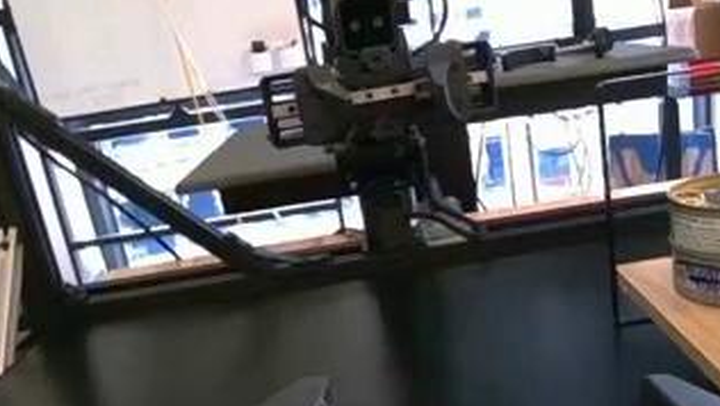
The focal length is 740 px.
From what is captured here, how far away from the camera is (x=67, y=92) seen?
11.132 ft

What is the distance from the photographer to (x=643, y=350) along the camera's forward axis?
19.12 inches

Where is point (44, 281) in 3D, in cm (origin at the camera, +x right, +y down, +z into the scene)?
(-31.0, 7.9, 75.7)

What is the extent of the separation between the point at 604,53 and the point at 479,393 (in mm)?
940

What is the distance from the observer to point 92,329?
72.9cm

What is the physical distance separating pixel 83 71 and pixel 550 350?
3.202 meters

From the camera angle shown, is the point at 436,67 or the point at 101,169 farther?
the point at 101,169

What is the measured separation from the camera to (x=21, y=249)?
0.747m

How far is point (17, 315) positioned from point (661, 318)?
0.584 m

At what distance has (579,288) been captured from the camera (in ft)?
2.003

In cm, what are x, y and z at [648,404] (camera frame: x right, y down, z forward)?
(4.0, 2.8, 9.8)

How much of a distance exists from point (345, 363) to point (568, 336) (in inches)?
6.56

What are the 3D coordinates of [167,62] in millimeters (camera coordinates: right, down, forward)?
(-799, -580, 3275)

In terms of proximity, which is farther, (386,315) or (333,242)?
(333,242)

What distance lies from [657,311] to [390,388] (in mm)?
182

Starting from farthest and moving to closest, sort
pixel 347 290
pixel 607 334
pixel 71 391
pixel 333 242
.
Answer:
pixel 333 242
pixel 347 290
pixel 71 391
pixel 607 334

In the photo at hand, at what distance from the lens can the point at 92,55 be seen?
3335 millimetres

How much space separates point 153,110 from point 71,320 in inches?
105.06

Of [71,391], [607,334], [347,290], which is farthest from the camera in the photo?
[347,290]

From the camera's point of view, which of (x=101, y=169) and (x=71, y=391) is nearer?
(x=71, y=391)

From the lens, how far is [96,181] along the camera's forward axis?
781 mm

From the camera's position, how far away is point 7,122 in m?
0.729

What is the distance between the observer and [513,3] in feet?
8.552
